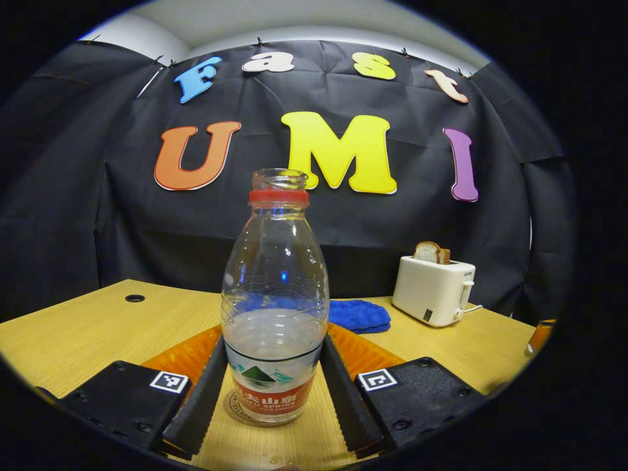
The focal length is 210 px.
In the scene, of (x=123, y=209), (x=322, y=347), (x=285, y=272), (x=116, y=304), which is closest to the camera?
(x=285, y=272)

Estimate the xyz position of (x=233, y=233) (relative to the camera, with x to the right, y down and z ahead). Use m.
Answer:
(-0.212, -0.005, 0.522)

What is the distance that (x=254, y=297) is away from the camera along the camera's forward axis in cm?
9.0

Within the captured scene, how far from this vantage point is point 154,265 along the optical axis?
1.646 feet

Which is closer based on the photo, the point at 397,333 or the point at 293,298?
the point at 293,298

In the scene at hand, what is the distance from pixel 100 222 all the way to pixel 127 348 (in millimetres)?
611

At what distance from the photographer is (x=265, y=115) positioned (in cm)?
54.9

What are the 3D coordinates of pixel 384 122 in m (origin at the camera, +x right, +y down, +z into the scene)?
(0.251, -0.417, 0.562)

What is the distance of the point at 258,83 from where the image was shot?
55.0 centimetres

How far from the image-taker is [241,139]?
53.9cm

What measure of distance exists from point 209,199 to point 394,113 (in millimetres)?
694

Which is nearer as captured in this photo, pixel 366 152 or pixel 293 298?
pixel 293 298

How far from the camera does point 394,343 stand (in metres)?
0.318

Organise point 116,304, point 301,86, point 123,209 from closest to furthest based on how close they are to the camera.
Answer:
point 116,304 < point 123,209 < point 301,86

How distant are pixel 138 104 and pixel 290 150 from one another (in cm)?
76.2

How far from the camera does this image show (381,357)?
91mm

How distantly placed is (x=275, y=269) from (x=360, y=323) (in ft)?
1.112

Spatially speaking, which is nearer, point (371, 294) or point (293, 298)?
point (293, 298)

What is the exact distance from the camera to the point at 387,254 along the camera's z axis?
1.835 feet

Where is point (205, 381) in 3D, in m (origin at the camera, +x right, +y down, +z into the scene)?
(-0.046, 0.078, 0.063)

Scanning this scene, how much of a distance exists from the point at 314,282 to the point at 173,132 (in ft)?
2.518

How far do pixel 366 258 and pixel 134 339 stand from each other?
1.882 ft

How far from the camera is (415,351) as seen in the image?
282mm
